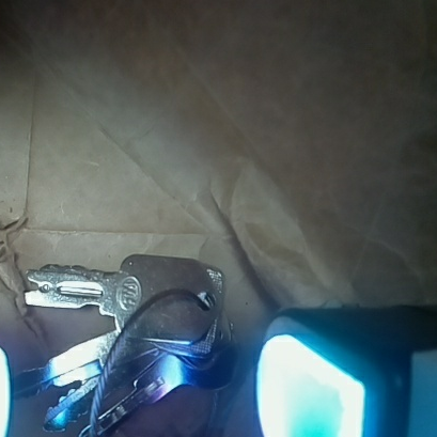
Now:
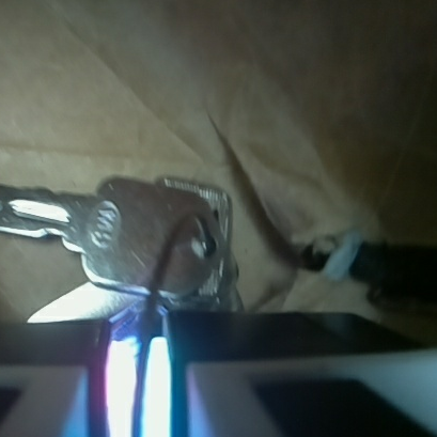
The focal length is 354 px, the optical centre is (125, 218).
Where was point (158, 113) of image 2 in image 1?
[174, 195]
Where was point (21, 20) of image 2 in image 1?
[65, 127]
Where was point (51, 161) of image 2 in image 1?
[92, 240]
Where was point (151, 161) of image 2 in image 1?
[169, 235]
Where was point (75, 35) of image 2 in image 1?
[106, 135]
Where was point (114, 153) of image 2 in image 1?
[140, 230]
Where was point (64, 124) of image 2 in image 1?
[100, 209]
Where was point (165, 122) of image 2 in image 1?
[179, 201]
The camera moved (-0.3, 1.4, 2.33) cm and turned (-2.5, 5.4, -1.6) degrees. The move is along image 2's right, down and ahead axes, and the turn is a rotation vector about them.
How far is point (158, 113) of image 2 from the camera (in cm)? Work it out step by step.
Match in image 1: (174, 195)
Lens distortion: small
With the camera's turn undone = (174, 195) rotated by (2.5, -5.4, 1.6) degrees = (141, 181)
Disparity in y = 181 - 113 = 68 px
Pixels from centre = 181 - 218 = -37 px
Depth = (focal length × move down - pixels from centre × move ahead) / disparity = (354 × 1.4 - (-37) × 2.33) / 68 = (495.6 - (-86.21)) / 68 = 581.81 / 68 = 8.6 cm
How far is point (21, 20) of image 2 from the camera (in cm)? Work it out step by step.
Match in image 1: (65, 127)
Lens distortion: too large to triangulate
Depth by eye ≈ 8.3 cm
